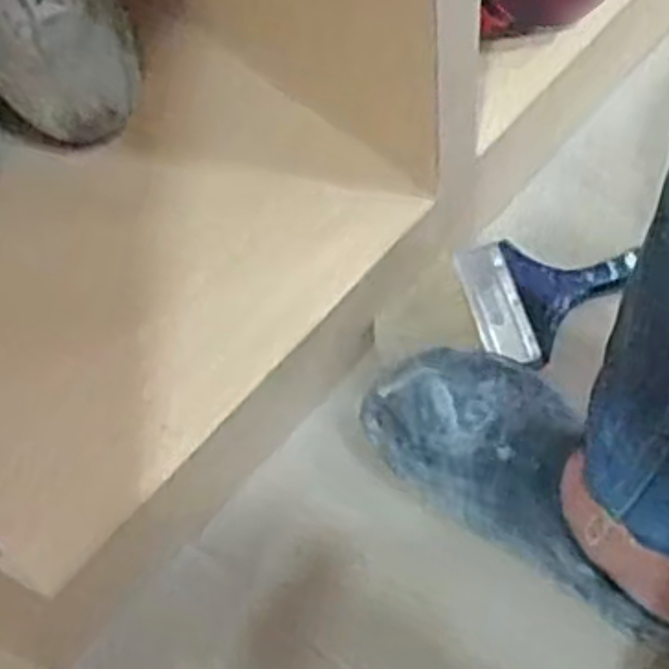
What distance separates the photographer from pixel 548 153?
0.832 metres

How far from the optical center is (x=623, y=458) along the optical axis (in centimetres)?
57.9

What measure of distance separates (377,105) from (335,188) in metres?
0.062

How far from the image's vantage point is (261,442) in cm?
76.1

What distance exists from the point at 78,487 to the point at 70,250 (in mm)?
177

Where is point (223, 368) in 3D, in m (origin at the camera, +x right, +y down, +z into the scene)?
(-0.072, 0.023, 0.705)

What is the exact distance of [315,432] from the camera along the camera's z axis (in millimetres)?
762

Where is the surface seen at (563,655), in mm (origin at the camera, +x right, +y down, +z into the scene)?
(152, 213, 688)

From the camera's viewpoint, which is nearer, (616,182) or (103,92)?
(103,92)

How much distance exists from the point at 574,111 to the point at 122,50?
13.48 inches

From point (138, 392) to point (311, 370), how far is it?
0.431ft

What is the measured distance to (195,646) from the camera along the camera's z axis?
0.700 meters

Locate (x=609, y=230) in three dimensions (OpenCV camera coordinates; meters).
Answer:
(0.216, -0.081, 0.830)

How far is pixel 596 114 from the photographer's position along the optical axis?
83.0cm

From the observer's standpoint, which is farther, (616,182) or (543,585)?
(616,182)

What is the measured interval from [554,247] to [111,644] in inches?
17.27

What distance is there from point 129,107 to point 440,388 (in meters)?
0.289

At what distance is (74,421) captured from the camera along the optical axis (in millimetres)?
702

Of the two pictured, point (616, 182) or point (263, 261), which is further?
point (616, 182)

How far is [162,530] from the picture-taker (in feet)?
2.402

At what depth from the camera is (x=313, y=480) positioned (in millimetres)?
751
